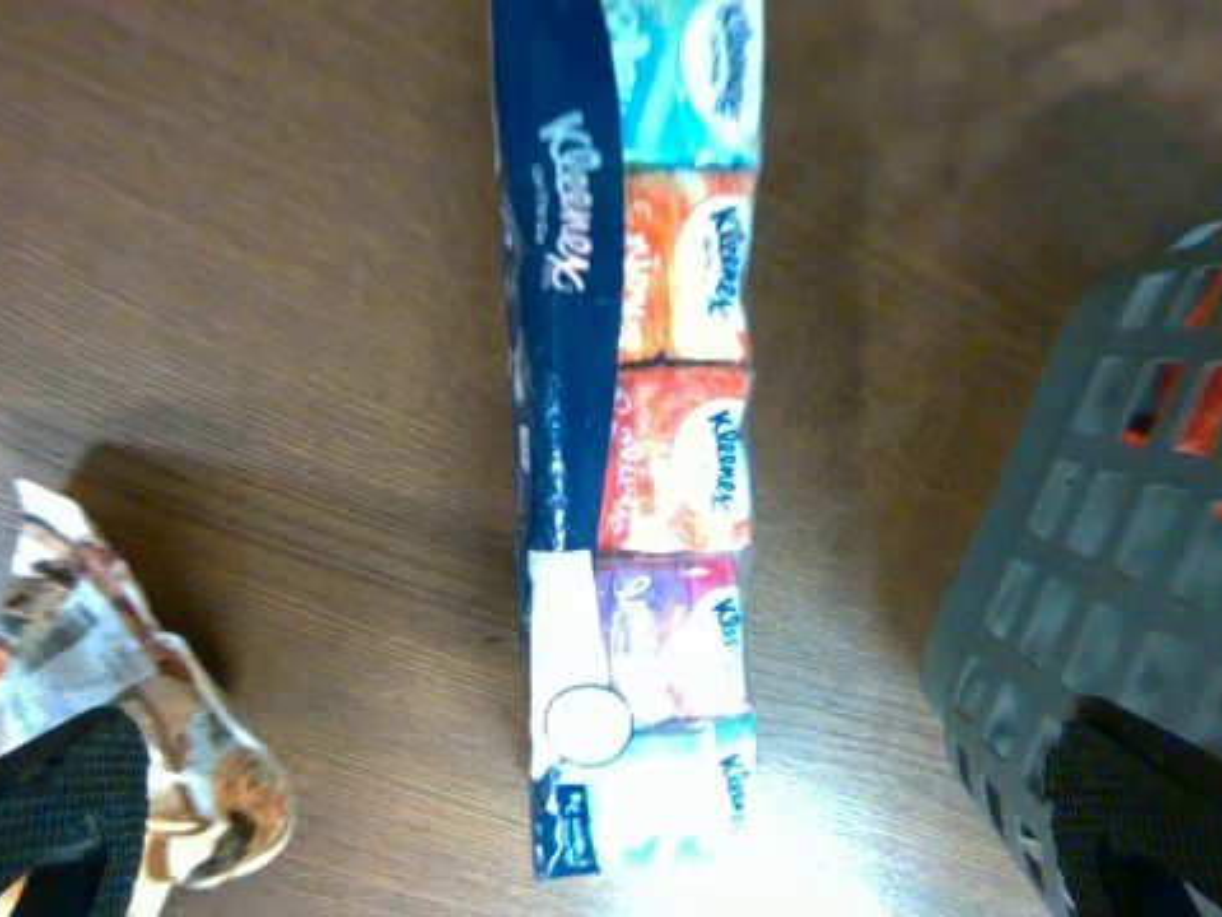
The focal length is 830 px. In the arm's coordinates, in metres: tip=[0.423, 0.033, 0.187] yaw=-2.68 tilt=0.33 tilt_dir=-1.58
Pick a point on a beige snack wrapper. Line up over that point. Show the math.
Beige snack wrapper: at (82, 653)
Where the gripper would land: (555, 502)
Error right in the picture ≈ -0.139 m
Error up in the picture ≈ -0.048 m
Picture right, in the arm's axes = (cos(yaw), sin(yaw)) = (cos(-2.68), sin(-2.68)) = (-0.895, -0.445)
Picture up, in the arm's axes = (-sin(yaw), cos(yaw)) = (0.445, -0.895)
Move = error right × picture right + error up × picture up = -0.139 × (-0.895, -0.445) + (-0.048) × (0.445, -0.895) = (0.103, 0.105) m
New position = tip + move = (0.423, 0.033) + (0.103, 0.105) = (0.526, 0.138) m
Length of the move = √(0.103² + 0.105²) = 0.147 m
Lined up before moving (within 0.02 m)? 0.147 ≥ 0.02, so no
